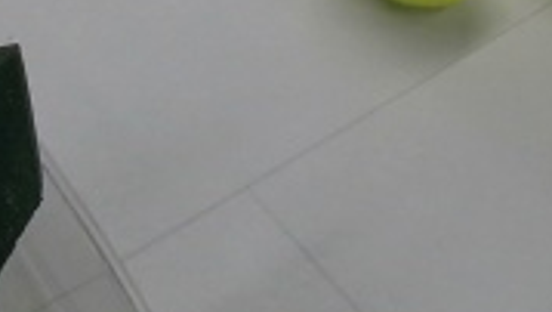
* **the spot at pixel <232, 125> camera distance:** 0.235 meters.
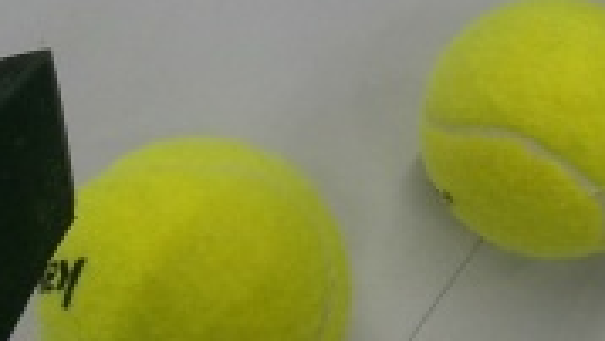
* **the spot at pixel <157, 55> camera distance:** 0.228 meters.
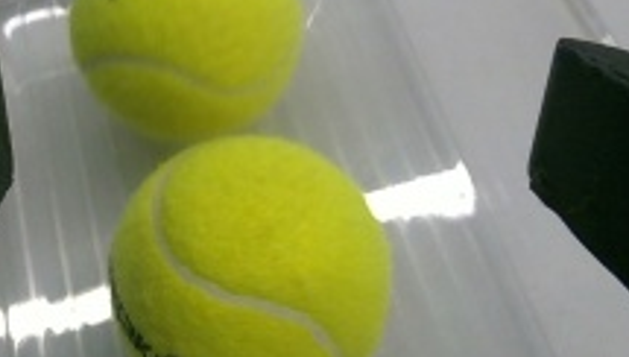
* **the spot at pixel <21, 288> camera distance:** 0.178 meters.
